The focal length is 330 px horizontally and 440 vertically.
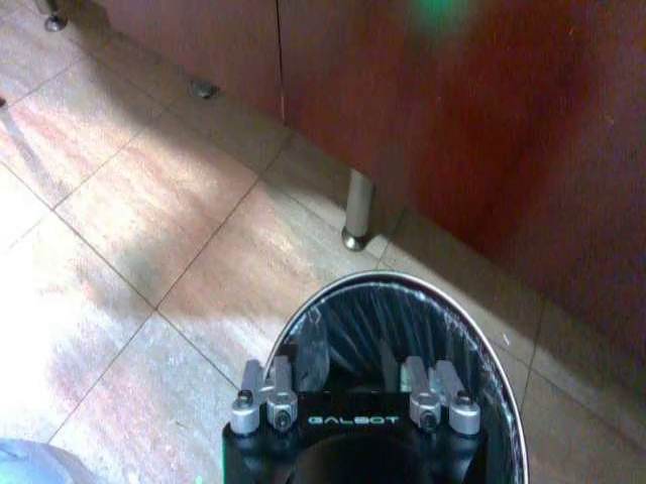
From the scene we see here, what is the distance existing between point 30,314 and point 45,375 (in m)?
0.111

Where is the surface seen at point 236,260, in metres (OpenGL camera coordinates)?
(-0.195, -0.019, -0.719)

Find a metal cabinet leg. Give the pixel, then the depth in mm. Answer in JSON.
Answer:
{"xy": [355, 212], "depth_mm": 674}

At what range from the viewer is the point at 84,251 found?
707 millimetres

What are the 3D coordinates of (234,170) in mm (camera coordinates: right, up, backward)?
(-225, 145, -810)

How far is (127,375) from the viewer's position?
615 millimetres

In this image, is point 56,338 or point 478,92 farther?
point 56,338

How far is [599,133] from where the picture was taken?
0.307 m

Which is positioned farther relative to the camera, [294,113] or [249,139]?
[249,139]

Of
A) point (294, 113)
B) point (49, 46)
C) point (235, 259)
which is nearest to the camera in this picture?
point (294, 113)

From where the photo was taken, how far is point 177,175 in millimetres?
799

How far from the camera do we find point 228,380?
620 millimetres

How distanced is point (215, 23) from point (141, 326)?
44.9cm

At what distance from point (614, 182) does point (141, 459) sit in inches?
28.26

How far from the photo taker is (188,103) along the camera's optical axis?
2.927 feet

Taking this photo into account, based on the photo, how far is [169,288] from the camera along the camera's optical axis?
2.255 ft

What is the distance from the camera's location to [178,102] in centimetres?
89.3

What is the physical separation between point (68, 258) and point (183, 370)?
0.329 metres
